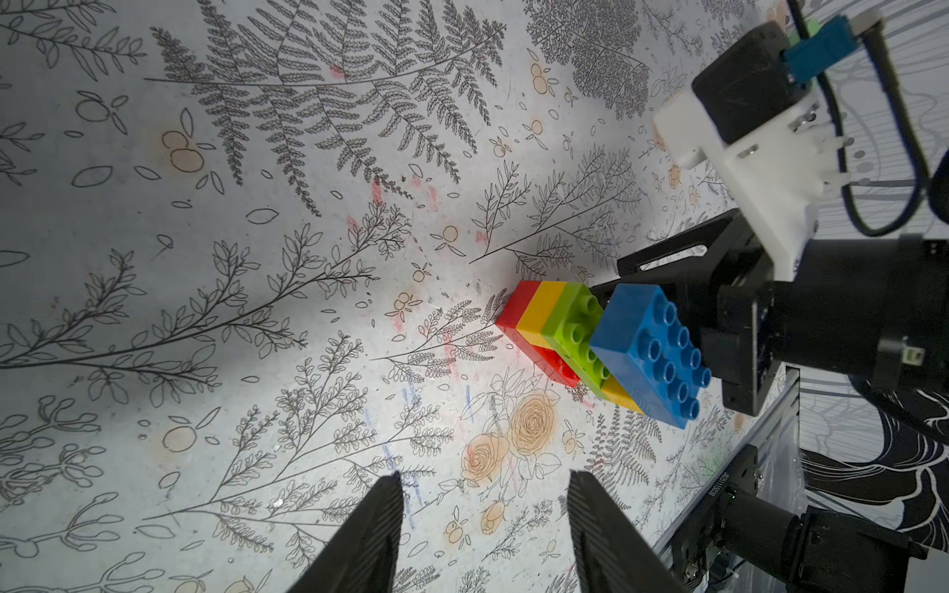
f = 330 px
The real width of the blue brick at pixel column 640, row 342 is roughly 3.4 cm.
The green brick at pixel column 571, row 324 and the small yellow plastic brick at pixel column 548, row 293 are 2.5 cm apart.
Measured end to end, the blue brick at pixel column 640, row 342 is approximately 6.1 cm.
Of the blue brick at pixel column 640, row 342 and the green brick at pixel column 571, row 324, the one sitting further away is the green brick.
